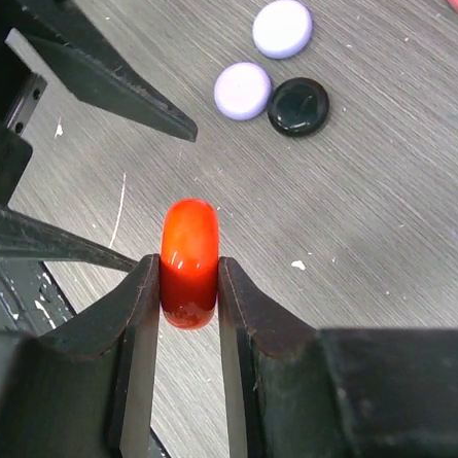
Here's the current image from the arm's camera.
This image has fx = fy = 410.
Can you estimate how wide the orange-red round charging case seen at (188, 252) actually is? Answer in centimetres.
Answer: 1.9 centimetres.
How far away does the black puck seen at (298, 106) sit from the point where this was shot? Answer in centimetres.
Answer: 31.8 centimetres.
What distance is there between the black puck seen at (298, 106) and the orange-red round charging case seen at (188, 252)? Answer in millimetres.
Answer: 226 millimetres.
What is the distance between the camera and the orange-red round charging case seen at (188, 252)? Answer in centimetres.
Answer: 13.3 centimetres.
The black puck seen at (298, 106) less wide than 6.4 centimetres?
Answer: Yes.
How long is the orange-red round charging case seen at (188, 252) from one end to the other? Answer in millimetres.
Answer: 46 millimetres.
